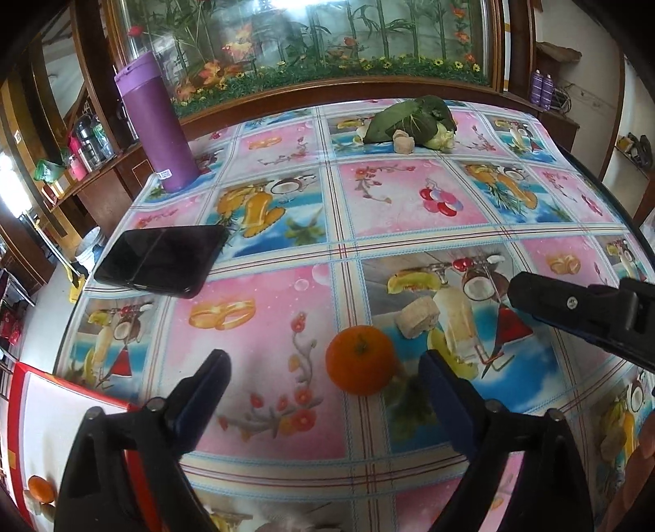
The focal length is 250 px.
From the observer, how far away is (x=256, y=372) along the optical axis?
13.8 centimetres

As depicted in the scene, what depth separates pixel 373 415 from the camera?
115 millimetres

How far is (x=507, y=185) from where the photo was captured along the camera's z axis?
0.717 feet

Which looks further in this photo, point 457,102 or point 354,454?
point 457,102

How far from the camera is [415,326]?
4.90 inches

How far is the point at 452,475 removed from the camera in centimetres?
8.7

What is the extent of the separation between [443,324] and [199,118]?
1.242 m

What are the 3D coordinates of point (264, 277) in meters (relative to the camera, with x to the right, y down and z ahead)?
(-0.043, -0.004, 0.180)

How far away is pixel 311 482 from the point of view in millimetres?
97

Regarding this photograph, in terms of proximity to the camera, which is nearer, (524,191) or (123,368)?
(123,368)

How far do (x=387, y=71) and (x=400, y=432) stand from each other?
126.7 centimetres

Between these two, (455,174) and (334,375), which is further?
(455,174)

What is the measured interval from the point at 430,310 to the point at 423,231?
0.086 m

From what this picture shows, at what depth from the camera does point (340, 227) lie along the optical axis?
0.202 meters

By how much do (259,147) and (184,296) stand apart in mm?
275

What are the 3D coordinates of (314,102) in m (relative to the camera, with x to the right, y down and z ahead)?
(-0.039, -0.771, 0.882)

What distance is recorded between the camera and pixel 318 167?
0.880 ft
